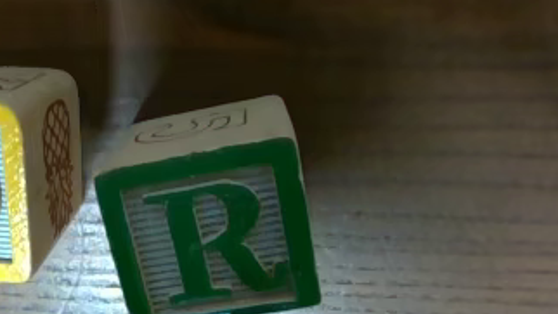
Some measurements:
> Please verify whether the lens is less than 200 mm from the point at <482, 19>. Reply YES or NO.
YES
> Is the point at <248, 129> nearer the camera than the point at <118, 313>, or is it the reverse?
The point at <248, 129> is closer.
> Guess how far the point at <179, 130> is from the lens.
Looks like 93 mm.
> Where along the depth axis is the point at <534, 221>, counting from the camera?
Roughly 117 mm from the viewpoint.
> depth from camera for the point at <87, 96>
I'd say 105 mm.
